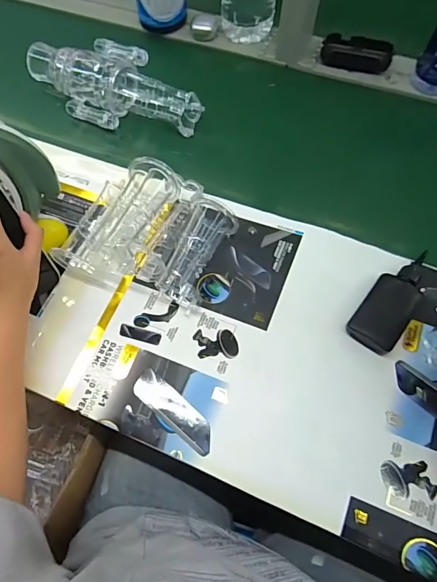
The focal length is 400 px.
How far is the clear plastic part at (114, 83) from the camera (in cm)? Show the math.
Edge pixels: (26, 65), (204, 108)
True size ≈ 28.9 cm
Size in pixels = √((204 - 26)² + (108 - 65)²) = 183 px
Depth = focal length · true size / size in pixels = 400 · 28.9 / 183 = 63.2 cm
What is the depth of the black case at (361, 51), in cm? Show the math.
Edge pixels: (320, 48), (392, 59)
True size ≈ 12.1 cm
Size in pixels = √((392 - 320)² + (59 - 48)²) = 73 px
Depth = focal length · true size / size in pixels = 400 · 12.1 / 73 = 66.3 cm
